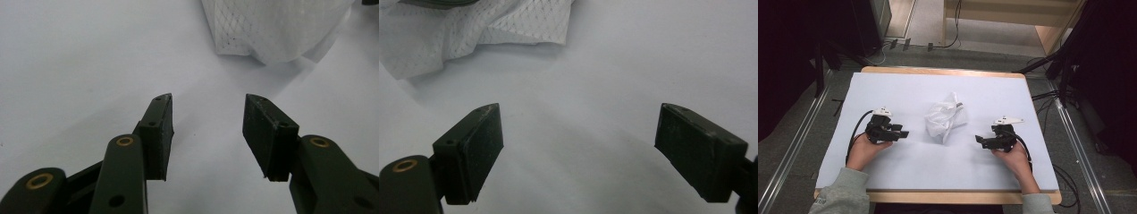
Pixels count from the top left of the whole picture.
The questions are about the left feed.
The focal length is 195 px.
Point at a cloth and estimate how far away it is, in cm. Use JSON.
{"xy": [268, 27], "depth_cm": 14.6}
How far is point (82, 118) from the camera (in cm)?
13.1
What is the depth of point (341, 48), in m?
0.229
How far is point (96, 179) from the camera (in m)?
0.068
